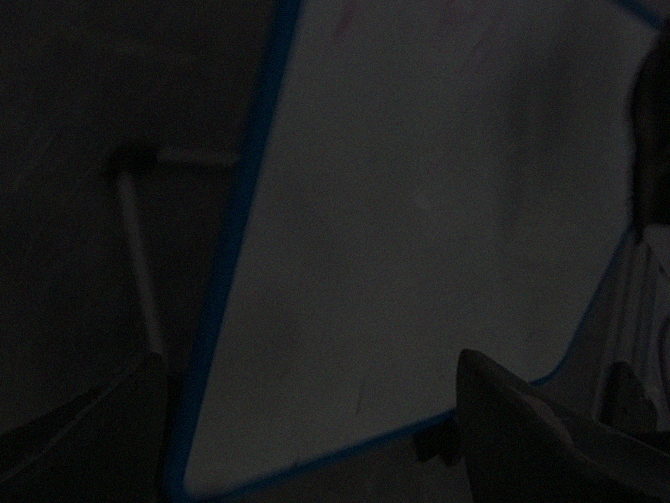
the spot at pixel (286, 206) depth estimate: 18.3 cm
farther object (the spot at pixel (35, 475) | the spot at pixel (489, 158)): the spot at pixel (489, 158)
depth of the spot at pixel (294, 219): 18.8 cm
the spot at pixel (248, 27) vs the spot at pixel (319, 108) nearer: the spot at pixel (319, 108)
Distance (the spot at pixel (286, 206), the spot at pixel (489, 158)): 9.6 cm
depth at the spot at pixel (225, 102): 31.7 cm
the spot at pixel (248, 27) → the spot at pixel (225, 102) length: 5.7 cm
